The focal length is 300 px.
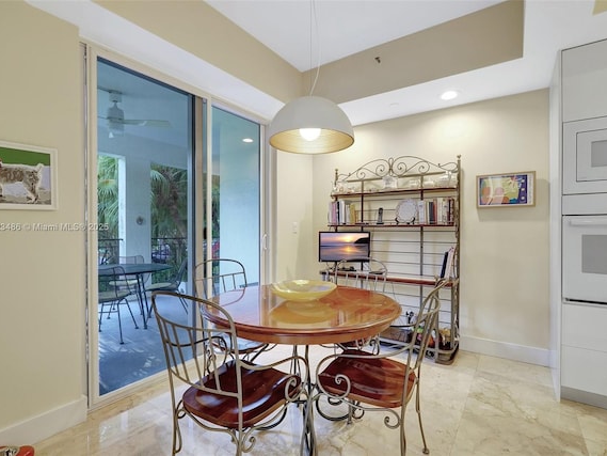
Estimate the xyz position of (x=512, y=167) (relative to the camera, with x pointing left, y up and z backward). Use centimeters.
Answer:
(-196, 57, -276)

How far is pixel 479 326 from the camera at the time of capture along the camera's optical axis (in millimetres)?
2940

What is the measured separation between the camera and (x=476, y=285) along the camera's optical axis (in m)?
2.95

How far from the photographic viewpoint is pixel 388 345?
3081 millimetres

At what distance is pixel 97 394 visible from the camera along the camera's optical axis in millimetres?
2104

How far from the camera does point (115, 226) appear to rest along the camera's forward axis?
7.42ft

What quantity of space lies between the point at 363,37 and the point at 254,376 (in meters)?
2.91

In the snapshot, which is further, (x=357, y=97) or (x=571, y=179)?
(x=357, y=97)

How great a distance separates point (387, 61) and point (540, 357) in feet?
9.97

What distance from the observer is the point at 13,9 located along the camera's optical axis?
1697 mm

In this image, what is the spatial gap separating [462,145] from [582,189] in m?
1.19

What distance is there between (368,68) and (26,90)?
2.61 m

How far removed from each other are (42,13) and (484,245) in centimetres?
373

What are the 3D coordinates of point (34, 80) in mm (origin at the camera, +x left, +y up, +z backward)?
(1524, 837, -1777)

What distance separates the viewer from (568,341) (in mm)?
2055

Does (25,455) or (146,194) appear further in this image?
(146,194)

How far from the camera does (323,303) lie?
5.90 ft

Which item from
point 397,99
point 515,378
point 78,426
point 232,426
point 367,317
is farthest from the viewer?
point 397,99

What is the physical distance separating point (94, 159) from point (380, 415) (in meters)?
2.56

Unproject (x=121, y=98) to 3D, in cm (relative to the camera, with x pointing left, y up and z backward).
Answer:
(135, 96, -230)

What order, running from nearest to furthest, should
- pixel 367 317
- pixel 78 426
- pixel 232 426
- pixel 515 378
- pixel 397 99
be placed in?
pixel 232 426 < pixel 367 317 < pixel 78 426 < pixel 515 378 < pixel 397 99

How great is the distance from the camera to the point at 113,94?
226 centimetres

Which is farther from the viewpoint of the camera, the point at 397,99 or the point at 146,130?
the point at 397,99
